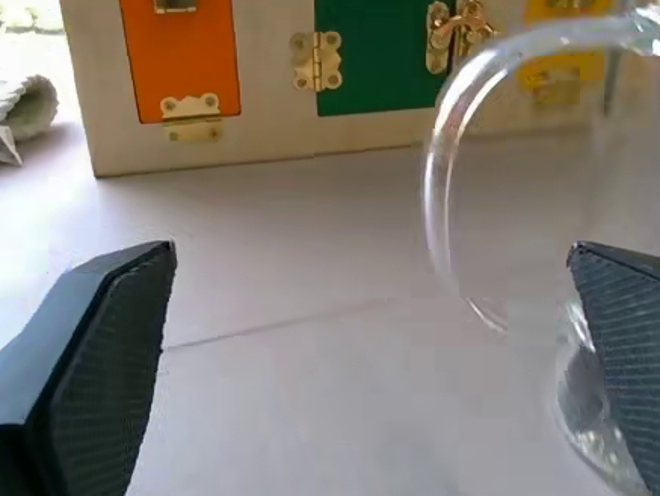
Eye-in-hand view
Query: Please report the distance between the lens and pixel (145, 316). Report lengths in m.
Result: Somewhere near 0.087 m.
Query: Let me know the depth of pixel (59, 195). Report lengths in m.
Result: Roughly 0.275 m from the viewpoint.
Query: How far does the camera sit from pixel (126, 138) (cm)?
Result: 28.1 cm.
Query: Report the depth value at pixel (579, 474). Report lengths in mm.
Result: Roughly 130 mm.
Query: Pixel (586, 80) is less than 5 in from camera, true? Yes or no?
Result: No
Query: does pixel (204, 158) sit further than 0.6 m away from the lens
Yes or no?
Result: No
